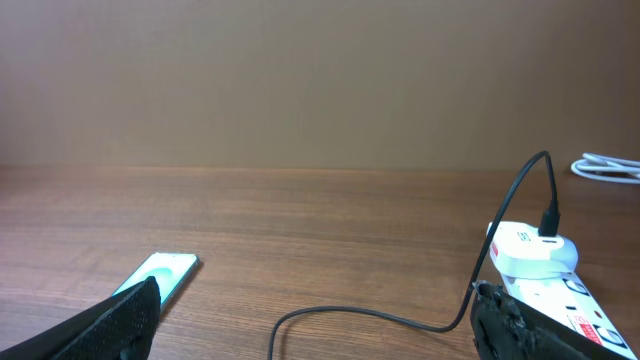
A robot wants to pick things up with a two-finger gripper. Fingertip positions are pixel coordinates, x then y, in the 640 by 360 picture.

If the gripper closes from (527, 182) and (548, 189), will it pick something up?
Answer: No

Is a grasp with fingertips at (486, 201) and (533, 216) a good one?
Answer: Yes

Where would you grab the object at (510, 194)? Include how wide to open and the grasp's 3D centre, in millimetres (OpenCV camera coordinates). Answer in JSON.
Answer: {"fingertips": [[494, 204], [523, 213]], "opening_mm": 28, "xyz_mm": [203, 32, 342]}

